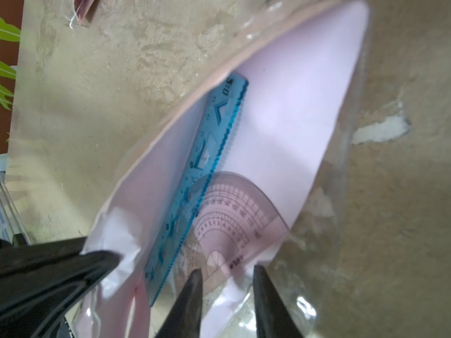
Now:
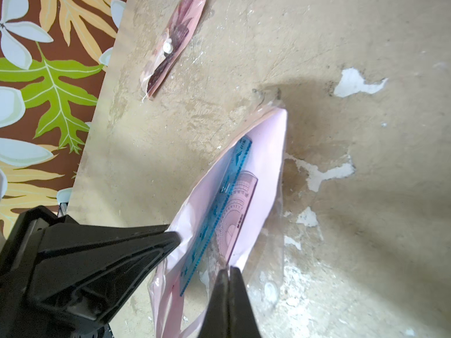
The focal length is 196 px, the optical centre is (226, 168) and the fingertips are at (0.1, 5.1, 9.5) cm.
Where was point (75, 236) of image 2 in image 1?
out of view
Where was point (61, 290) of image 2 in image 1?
out of view
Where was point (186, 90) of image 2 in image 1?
[133, 7]
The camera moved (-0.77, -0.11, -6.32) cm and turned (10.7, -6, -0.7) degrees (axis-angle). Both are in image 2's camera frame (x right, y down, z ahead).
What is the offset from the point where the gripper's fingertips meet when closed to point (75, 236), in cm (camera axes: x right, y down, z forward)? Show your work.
Match in image 1: out of view, so can't triangulate
Depth ≈ 12.9 cm
Right of the camera ≈ -10.0 cm
Down from the camera ≈ 4.2 cm
Offset = (right, down, depth) - fingertips = (-10.0, 4.2, 12.9) - (0.1, 5.1, 9.5) = (-10.1, -0.9, 3.4) cm
If I closed now, would that point be between the fingertips? no
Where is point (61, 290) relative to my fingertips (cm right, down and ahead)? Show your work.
Match in image 1: out of view, so can't triangulate
Depth ≈ 10.7 cm
Right of the camera ≈ -9.1 cm
Down from the camera ≈ 6.3 cm
Offset = (right, down, depth) - fingertips = (-9.1, 6.3, 10.7) - (0.1, 5.1, 9.5) = (-9.2, 1.2, 1.2) cm
If I closed now, would that point be between the fingertips? no
